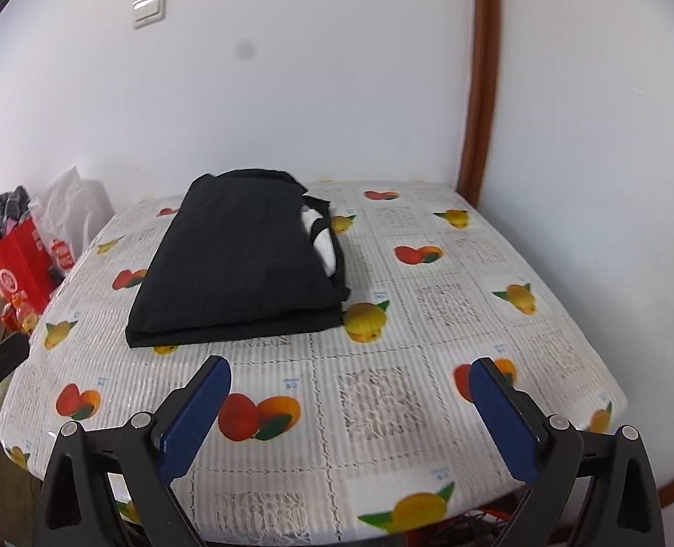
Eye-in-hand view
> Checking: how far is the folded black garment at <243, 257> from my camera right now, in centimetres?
35.7 centimetres.
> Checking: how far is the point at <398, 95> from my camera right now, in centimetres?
60.1 centimetres.
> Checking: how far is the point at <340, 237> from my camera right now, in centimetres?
50.0 centimetres.
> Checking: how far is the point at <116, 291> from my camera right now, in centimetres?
39.7 centimetres.
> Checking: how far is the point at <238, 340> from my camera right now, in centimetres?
32.9 centimetres.
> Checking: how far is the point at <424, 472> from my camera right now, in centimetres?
20.5 centimetres.
